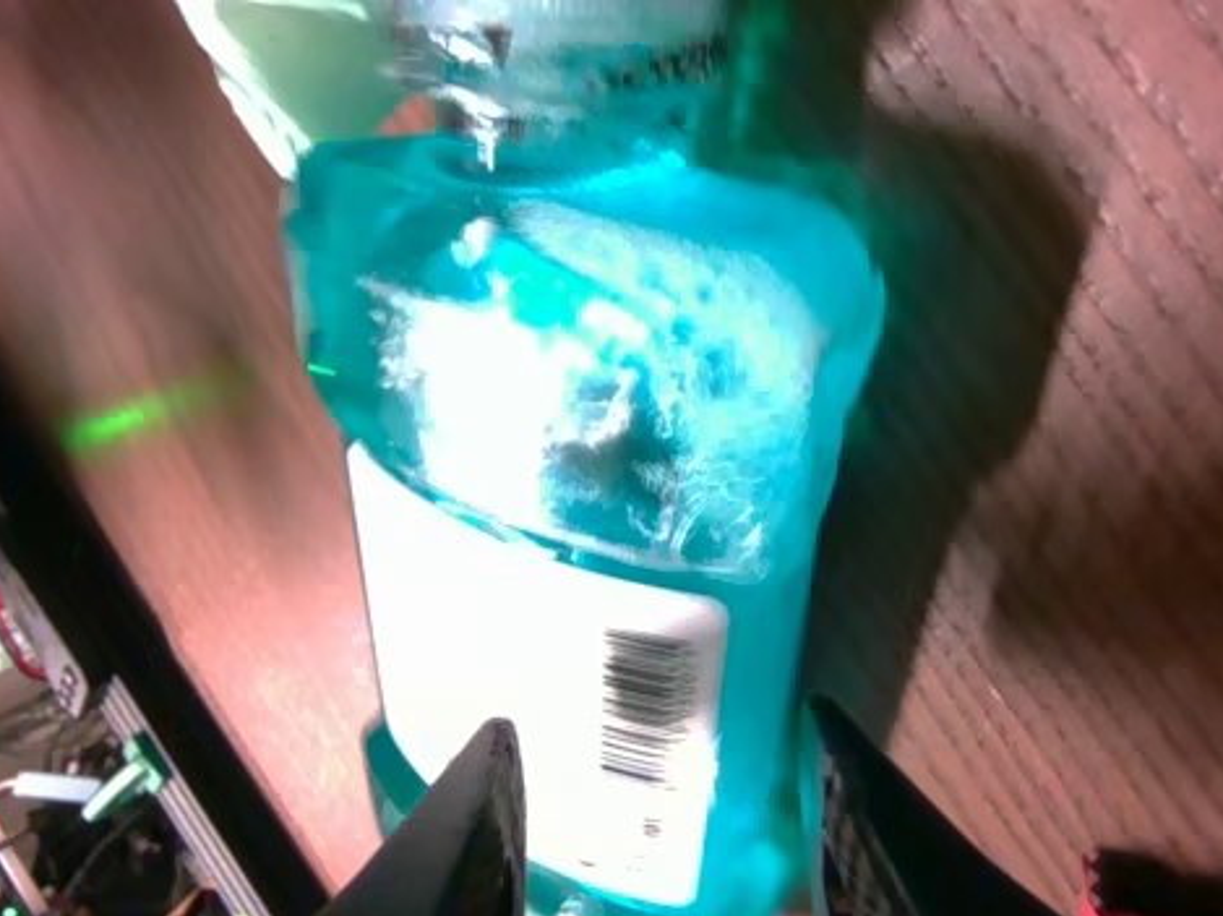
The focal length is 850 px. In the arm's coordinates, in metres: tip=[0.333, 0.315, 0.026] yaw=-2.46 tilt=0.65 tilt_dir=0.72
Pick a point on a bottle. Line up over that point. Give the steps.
Bottle: at (588, 311)
Going straight down, the gripper lands at: (656, 754)
Offset right in the image ≈ -0.004 m
Offset up in the image ≈ 0.052 m
Image right, in the arm's axes = (cos(yaw), sin(yaw)) = (cos(-2.46), sin(-2.46)) = (-0.777, -0.630)
Image up, in the arm's axes = (-sin(yaw), cos(yaw)) = (0.630, -0.777)
Move = offset right × image right + offset up × image up = -0.004 × (-0.777, -0.630) + 0.052 × (0.630, -0.777) = (0.036, -0.038) m
Goal = tip + move = (0.333, 0.315) + (0.036, -0.038) = (0.369, 0.277) m
Distance to move = √(0.036² + (-0.038)²) = 0.052 m
Lined up before moving (within 0.02 m)? 0.052 ≥ 0.02, so no
